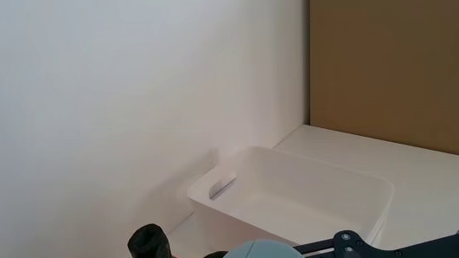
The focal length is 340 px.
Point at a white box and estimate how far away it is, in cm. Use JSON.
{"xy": [266, 193], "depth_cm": 71.1}
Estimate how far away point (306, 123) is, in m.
1.028
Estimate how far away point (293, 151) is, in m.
0.879
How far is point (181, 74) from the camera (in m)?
0.592
